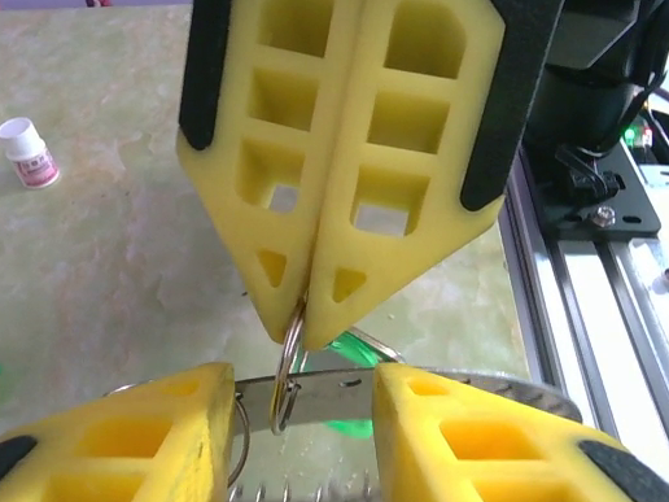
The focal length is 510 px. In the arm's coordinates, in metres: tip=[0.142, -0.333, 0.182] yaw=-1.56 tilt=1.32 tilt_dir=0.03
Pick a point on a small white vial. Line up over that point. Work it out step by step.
Small white vial: pixel (27, 151)
Spot straight below the gripper: (302, 356)
Gap right in the image ≈ -0.220 m
Gap up in the image ≈ 0.246 m
Image right, in the arm's axes = (cos(yaw), sin(yaw)) = (cos(-1.56), sin(-1.56)) = (0.011, -1.000)
Image up, in the arm's axes = (-sin(yaw), cos(yaw)) = (1.000, 0.011)
Move = gap right × image right + gap up × image up = -0.220 × (0.011, -1.000) + 0.246 × (1.000, 0.011) = (0.244, 0.223) m
Goal = tip + move = (0.142, -0.333) + (0.244, 0.223) = (0.386, -0.110) m
Distance to move = √(0.244² + 0.223²) = 0.331 m
Lined up before the move (within 0.02 m)? 0.331 ≥ 0.02, so no
